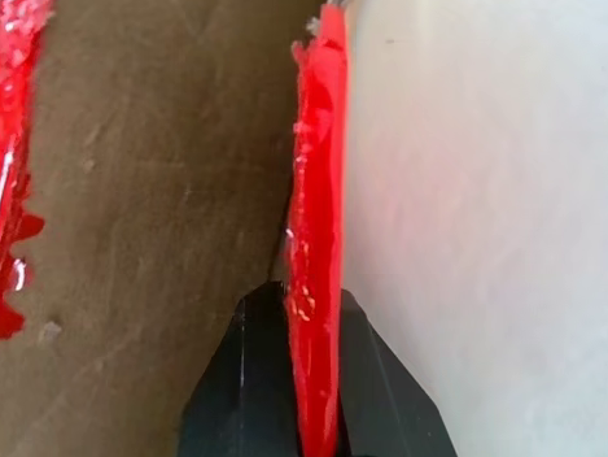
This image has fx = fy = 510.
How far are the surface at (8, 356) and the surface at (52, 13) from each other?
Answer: around 4.8 cm
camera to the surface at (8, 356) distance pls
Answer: around 7.0 cm
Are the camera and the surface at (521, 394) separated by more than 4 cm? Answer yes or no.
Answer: yes
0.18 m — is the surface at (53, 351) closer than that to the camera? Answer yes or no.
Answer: yes
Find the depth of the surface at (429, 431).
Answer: around 6.1 cm
